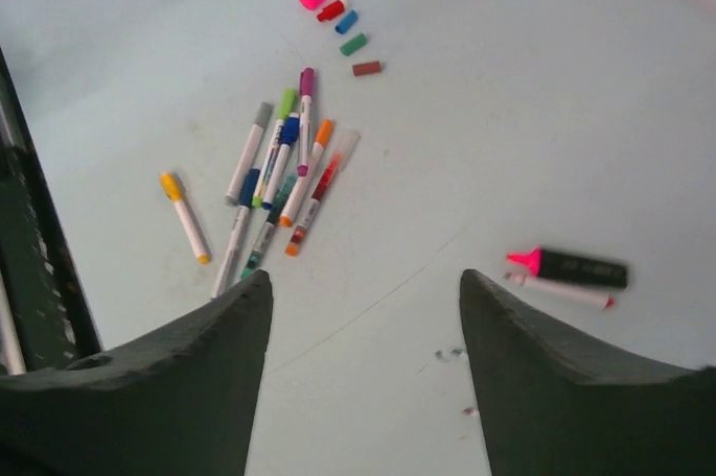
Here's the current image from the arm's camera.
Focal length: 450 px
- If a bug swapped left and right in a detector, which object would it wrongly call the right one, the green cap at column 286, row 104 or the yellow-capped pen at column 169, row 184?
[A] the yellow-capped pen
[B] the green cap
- A
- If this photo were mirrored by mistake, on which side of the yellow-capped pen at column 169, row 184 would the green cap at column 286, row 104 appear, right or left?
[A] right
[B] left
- B
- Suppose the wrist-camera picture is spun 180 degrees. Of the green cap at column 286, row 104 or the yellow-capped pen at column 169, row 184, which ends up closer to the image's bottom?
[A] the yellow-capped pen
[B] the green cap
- B
